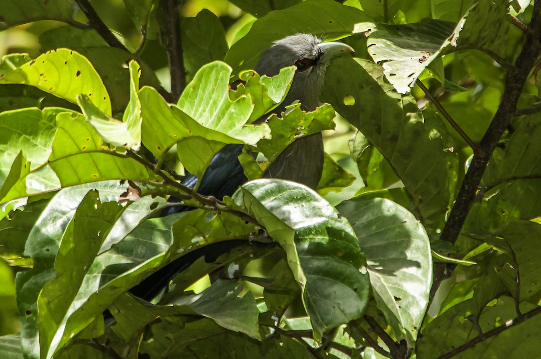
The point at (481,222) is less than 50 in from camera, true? Yes.
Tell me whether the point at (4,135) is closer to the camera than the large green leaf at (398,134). Yes.
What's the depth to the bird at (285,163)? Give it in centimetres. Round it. 91 cm.
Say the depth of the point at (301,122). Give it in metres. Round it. 0.62 m.
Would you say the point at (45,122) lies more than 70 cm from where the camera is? No.
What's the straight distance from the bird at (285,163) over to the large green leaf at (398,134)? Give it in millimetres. 215 mm.
